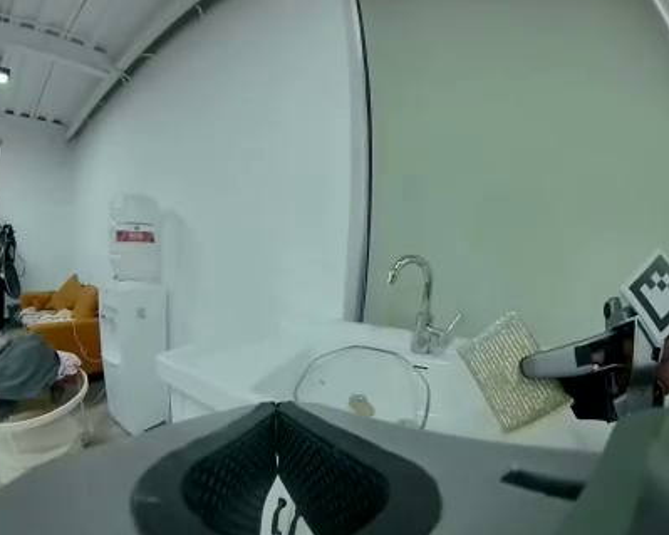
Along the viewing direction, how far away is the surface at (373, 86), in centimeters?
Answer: approximately 95.9 centimeters
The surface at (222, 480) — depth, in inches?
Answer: approximately 2.3 inches
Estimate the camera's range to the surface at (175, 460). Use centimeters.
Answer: approximately 5.0 centimeters
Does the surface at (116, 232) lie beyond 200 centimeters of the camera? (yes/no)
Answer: no
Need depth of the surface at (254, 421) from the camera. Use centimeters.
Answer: approximately 8.2 centimeters
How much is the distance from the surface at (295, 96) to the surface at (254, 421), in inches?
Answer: approximately 43.8 inches
